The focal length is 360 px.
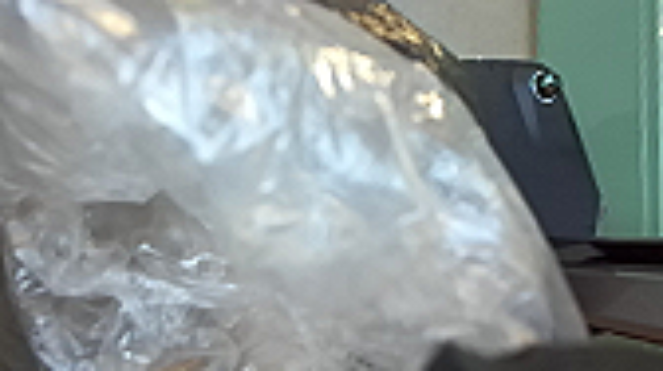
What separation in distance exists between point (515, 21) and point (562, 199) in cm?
57.8

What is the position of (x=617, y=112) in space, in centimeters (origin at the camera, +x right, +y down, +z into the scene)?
(56.2, -14.4, 70.1)

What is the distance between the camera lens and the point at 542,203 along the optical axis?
1.863ft

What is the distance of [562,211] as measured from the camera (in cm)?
56.8

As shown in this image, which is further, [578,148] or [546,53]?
[546,53]

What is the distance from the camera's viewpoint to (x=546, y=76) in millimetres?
592

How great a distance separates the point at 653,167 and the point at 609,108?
15.1cm

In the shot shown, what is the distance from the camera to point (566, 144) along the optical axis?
58.6 centimetres

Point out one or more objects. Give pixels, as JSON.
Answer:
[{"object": "trash bag", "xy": [297, 199]}]

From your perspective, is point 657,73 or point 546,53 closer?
point 657,73

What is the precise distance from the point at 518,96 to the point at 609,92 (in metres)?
0.304

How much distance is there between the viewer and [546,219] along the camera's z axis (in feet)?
1.852

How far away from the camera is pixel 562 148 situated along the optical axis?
583mm

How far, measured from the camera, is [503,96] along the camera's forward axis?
57.6cm

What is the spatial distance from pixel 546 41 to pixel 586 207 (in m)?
0.540

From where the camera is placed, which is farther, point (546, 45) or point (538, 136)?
point (546, 45)

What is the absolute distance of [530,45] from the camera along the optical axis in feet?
3.057

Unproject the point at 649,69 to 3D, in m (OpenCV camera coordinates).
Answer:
(0.616, -0.226, 0.692)
